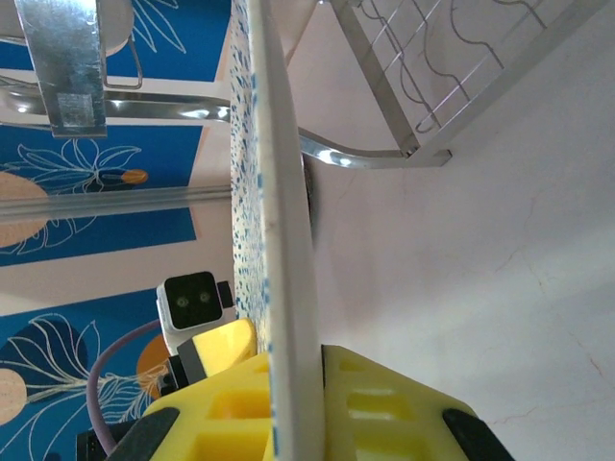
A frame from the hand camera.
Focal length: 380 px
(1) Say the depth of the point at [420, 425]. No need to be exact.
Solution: 6 centimetres
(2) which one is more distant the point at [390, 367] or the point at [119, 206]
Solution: the point at [119, 206]
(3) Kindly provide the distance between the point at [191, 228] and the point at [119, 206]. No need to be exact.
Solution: 18 centimetres
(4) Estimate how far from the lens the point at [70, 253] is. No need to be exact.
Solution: 86 centimetres
